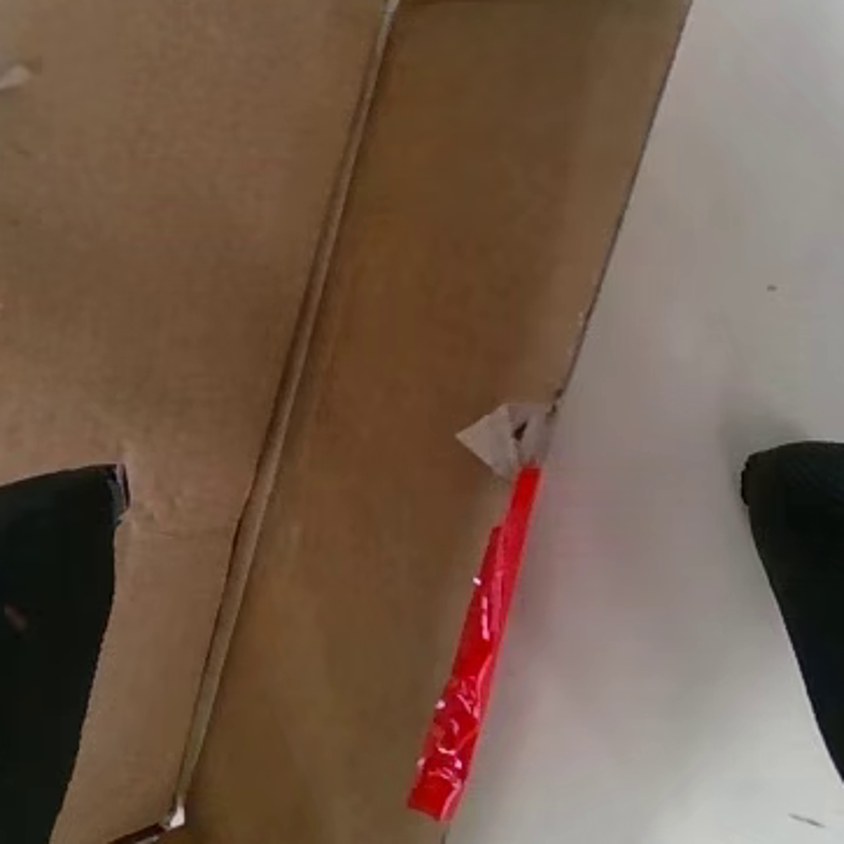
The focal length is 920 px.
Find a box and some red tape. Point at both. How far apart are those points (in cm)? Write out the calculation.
Box: at (278, 206), depth ≈ 12.3 cm
Red tape: at (453, 735), depth ≈ 11.6 cm
Difference in the image plane ≈ 7.2 cm
Depth difference = 12.3 - 11.6 = 0.7 cm
Straight-line distance = √(difference in the image plane² + depth difference²) = √(7.2² + 0.7²) = 7.2 cm
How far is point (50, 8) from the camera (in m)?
0.091
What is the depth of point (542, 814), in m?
0.120
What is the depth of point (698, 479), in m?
0.105
